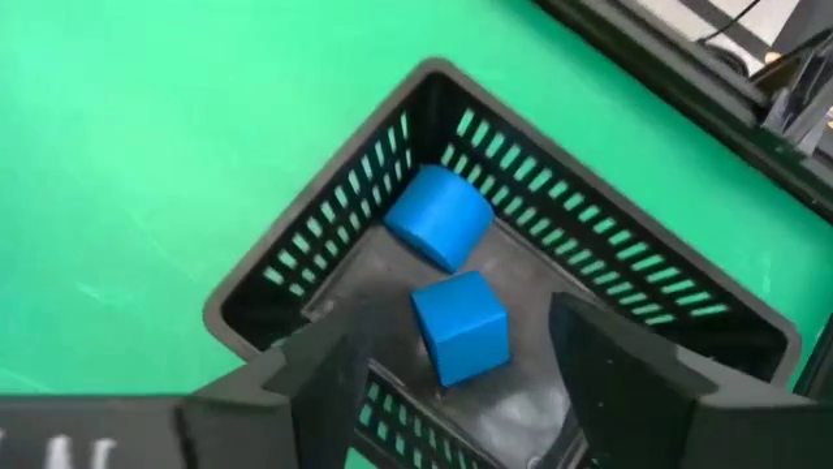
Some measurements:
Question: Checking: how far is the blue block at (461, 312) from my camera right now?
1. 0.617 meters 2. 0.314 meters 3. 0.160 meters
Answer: 3. 0.160 meters

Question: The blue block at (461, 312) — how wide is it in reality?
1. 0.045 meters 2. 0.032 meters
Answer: 2. 0.032 meters

